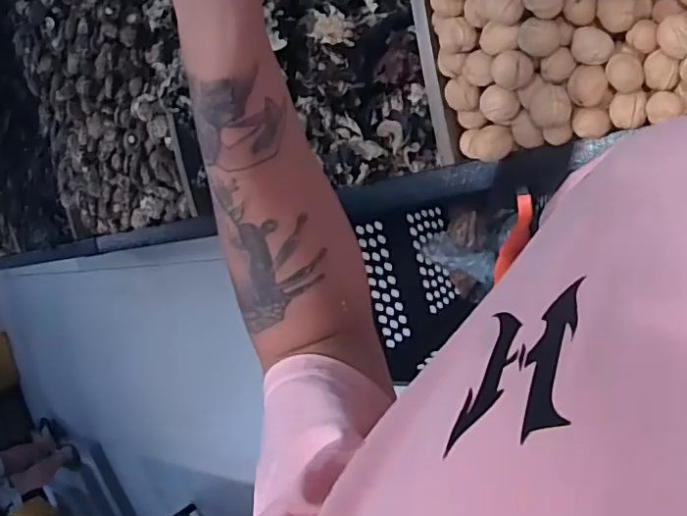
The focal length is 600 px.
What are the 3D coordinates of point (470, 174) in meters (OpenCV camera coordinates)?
(0.129, -0.085, 0.595)

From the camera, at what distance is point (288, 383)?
0.351 meters

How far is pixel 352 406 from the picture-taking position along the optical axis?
311 mm

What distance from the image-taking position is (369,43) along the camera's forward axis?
58.3 centimetres

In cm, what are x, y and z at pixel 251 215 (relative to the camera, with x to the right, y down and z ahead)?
(-5.1, -2.1, 32.5)

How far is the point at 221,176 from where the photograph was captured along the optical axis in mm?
307

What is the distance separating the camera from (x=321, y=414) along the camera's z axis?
0.308 m

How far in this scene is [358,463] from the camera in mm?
265

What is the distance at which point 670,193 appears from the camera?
28.1 cm

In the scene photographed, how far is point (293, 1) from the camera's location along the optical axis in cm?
59.4

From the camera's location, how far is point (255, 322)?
0.372 m
